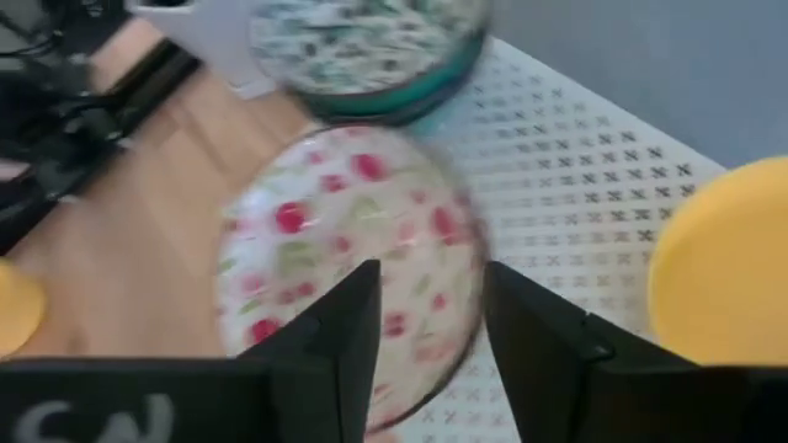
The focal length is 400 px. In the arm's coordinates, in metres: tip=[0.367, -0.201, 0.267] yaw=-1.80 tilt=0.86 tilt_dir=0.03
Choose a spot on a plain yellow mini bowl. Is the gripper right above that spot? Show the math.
Plain yellow mini bowl: at (743, 215)
Where the gripper would land: (493, 379)
Error right in the image ≈ 0.141 m
Error up in the image ≈ 0.062 m
Image right, in the arm's axes = (cos(yaw), sin(yaw)) = (cos(-1.80), sin(-1.80)) = (-0.227, -0.974)
Image up, in the arm's axes = (-sin(yaw), cos(yaw)) = (0.974, -0.227)
Move = error right * image right + error up * image up = 0.141 * (-0.227, -0.974) + 0.062 * (0.974, -0.227) = (0.028, -0.151) m
Target = tip + move = (0.367, -0.201) + (0.028, -0.151) = (0.395, -0.352) m
Distance to move = sqrt(0.028^2 + (-0.151)^2) = 0.154 m
Lined up (within 0.02 m)? 0.154 >= 0.02, so no
